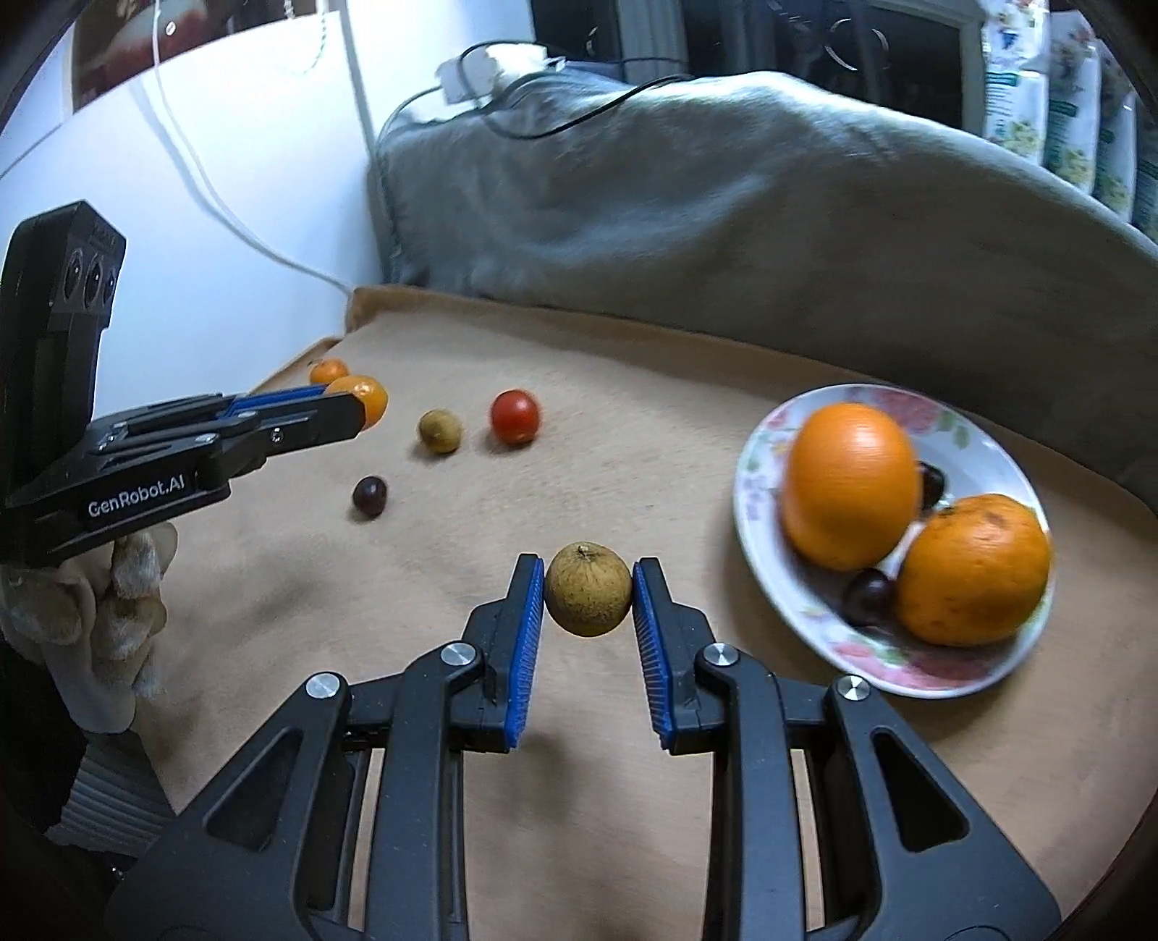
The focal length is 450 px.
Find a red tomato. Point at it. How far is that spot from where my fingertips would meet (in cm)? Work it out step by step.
Where the fingertips would meet: pixel (586, 580), depth: about 12.9 cm
Red tomato: pixel (512, 413), depth: about 25.8 cm
Ahead = object depth - fingertip depth = 25.8 - 12.9 = 12.9 cm
Right of the fingertips: about -4.2 cm
Down from the fingertips: about -6.2 cm
Straight-line distance = sqrt(ahead^2 + right^2 + down^2) = sqrt(12.9^2 + (-4.2)^2 + (-6.2)^2) = 14.9 cm
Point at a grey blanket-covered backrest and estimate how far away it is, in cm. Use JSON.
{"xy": [769, 211], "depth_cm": 20.7}
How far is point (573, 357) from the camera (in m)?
0.325
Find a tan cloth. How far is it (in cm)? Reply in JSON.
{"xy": [585, 828], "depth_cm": 11.7}
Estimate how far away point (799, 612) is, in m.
0.143
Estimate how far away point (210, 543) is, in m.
0.234
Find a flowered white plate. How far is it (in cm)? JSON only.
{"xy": [890, 658], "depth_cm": 12.7}
